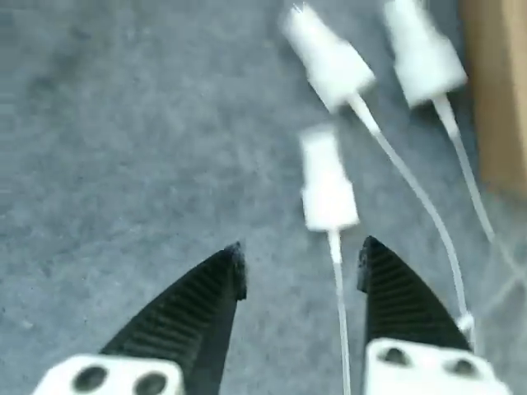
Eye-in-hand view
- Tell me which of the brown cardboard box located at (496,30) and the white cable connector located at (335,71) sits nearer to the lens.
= brown cardboard box
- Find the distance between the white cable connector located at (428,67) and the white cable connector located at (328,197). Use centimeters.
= 6.1
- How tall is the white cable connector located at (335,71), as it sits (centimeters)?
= 2.0
